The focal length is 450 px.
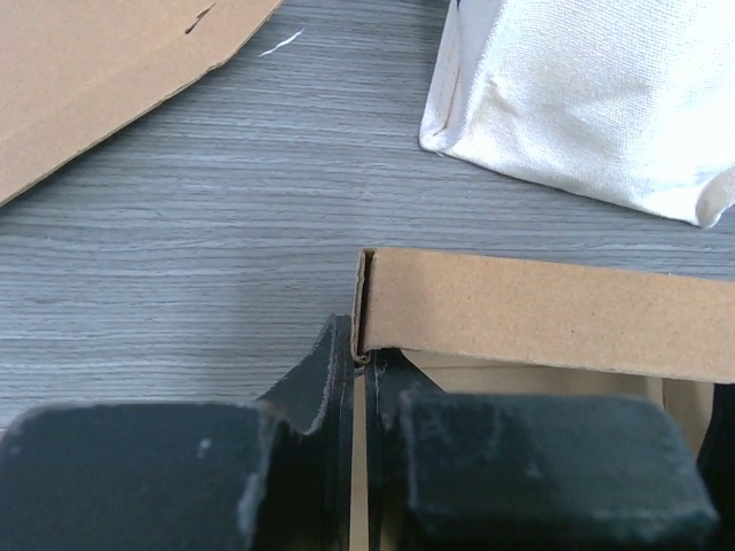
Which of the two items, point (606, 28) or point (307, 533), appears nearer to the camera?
point (307, 533)

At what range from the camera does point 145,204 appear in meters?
0.185

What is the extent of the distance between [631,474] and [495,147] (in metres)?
0.185

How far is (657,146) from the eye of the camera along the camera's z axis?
170 millimetres

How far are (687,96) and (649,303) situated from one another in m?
0.099

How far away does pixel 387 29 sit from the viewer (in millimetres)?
219

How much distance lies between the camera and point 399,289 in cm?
9.8

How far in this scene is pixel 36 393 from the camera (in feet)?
0.543

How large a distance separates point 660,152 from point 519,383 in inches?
4.14

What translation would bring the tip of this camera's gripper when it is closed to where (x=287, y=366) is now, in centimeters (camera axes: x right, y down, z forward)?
(-2.9, 1.7, 3.1)

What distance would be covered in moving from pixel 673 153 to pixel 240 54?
188 millimetres

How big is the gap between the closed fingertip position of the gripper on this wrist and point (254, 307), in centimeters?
5.5

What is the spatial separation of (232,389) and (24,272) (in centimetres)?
9.3

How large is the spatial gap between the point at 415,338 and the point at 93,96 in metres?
0.173

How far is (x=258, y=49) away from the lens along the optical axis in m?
0.207

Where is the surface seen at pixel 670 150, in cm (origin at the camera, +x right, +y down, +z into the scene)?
(11.7, -4.9, 17.2)

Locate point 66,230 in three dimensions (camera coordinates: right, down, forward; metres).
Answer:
(-0.121, -0.019, 0.179)

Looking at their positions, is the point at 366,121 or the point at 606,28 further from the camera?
the point at 366,121

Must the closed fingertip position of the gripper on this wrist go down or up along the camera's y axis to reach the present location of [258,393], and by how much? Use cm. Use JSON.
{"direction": "down", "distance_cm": 2.7}

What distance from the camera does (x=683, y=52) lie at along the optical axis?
142mm

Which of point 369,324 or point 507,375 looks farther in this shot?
point 507,375

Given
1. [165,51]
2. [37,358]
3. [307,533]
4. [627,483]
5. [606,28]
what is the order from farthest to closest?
1. [165,51]
2. [37,358]
3. [606,28]
4. [307,533]
5. [627,483]

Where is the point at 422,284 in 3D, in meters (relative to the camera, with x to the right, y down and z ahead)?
(0.012, 0.001, 0.099)

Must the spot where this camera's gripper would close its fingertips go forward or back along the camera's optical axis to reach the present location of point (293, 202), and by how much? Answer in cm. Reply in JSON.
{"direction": "forward", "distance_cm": 4.5}

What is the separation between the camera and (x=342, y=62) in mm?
212

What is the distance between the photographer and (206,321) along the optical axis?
179 millimetres

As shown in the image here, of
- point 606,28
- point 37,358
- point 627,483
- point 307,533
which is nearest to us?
point 627,483
